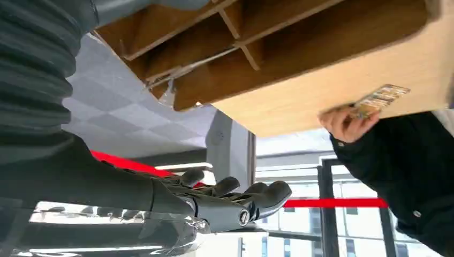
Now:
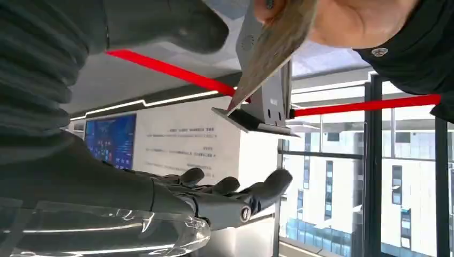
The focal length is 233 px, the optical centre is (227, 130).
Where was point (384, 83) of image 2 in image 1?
[332, 166]
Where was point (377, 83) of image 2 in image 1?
[327, 167]
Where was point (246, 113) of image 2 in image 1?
hidden
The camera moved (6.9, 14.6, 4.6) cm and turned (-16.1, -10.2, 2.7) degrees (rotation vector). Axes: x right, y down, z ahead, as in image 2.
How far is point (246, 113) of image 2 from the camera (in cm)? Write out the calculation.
Same point in image 1: hidden, so can't triangulate
Depth by eye ≈ 128.3 cm
